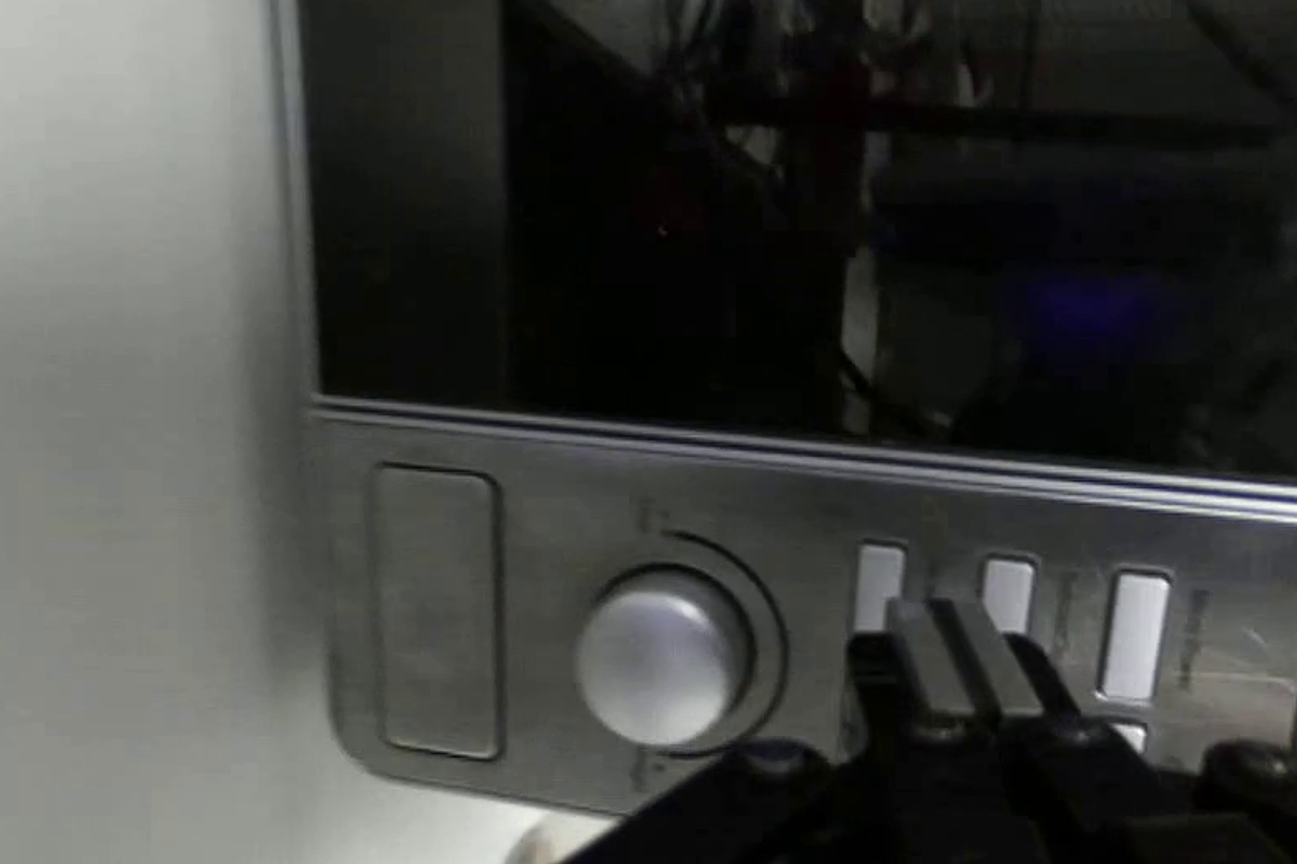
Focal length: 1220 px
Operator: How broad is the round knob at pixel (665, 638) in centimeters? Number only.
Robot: 3.3
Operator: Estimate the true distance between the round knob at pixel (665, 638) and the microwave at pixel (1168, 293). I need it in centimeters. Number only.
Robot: 10.3
